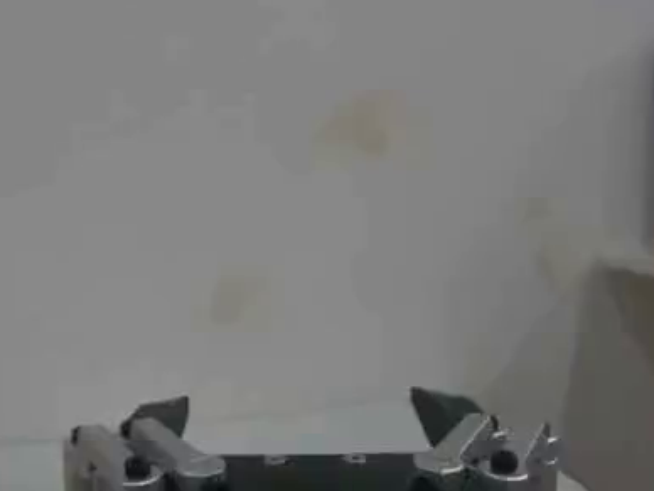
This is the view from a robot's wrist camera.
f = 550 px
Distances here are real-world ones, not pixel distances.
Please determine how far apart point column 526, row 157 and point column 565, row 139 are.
about 53mm

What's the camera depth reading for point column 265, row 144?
about 595mm

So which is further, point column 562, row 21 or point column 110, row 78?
point column 562, row 21

